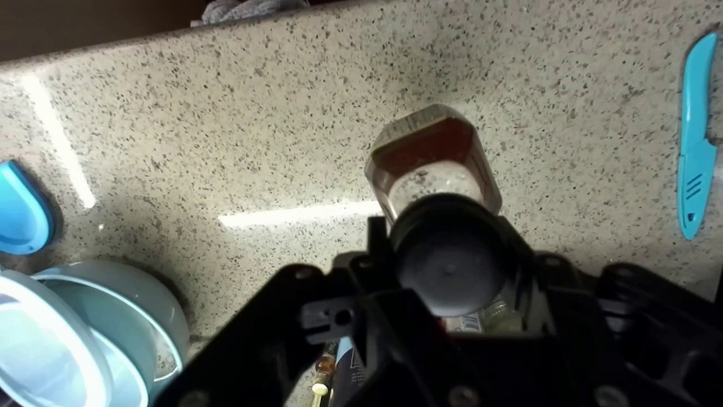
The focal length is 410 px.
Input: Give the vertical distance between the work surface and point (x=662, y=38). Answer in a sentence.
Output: Its height is 0.0 cm.
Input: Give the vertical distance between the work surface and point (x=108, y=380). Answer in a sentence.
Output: It's 13.0 cm up.
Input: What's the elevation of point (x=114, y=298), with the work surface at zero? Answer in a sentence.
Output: It's 8.4 cm up.
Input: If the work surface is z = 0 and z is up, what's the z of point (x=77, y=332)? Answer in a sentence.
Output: Its height is 13.1 cm.
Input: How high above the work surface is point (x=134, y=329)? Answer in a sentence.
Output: Its height is 9.4 cm.
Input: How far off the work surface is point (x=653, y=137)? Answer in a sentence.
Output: Its height is 0.0 cm.
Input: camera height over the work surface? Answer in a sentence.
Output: The camera is at 39.8 cm.
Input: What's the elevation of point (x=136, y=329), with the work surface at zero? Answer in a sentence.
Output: It's 9.2 cm up.
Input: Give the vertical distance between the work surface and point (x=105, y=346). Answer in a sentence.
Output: Its height is 12.0 cm.
